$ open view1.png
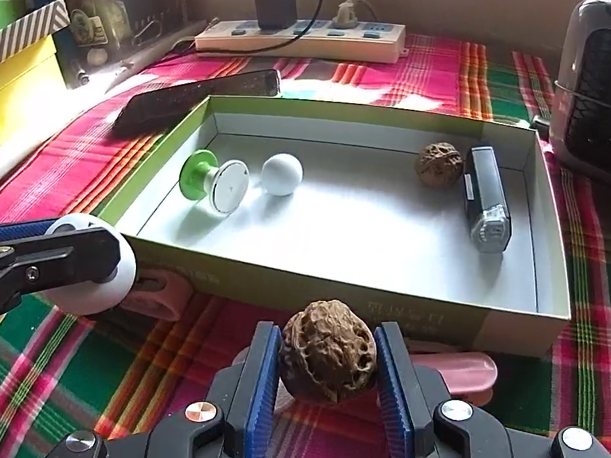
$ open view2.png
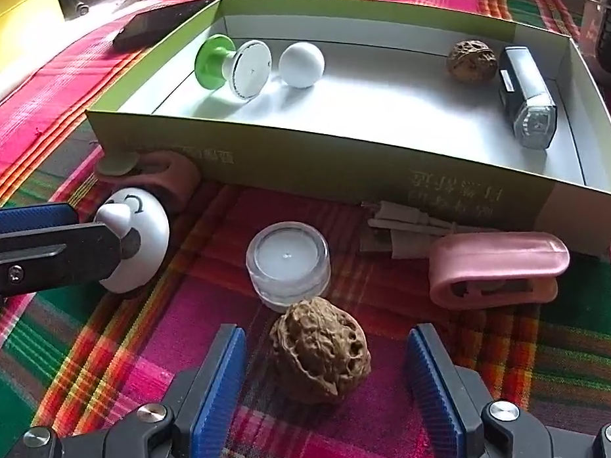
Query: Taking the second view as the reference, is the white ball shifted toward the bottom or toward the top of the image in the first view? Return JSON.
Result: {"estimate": "toward the bottom"}
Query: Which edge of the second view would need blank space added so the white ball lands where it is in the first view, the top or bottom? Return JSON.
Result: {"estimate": "top"}
